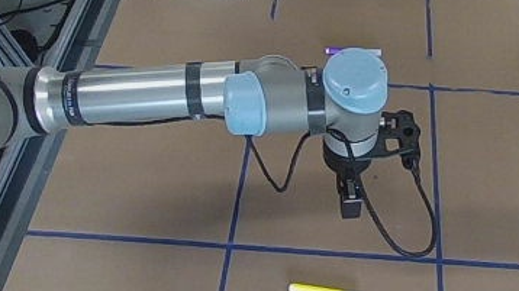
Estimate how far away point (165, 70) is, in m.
0.745
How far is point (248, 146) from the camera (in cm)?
115.8
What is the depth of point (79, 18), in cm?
237.2
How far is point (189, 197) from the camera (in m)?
1.083
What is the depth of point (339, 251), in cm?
101.8
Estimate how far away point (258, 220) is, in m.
1.056
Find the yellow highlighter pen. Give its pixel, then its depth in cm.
(303, 290), 97.1 cm
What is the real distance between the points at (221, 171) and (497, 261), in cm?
57.6
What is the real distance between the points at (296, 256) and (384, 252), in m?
0.168
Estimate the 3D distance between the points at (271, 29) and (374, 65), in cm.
76.6
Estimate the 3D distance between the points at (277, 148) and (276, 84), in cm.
54.2
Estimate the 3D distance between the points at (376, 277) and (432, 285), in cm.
10.4
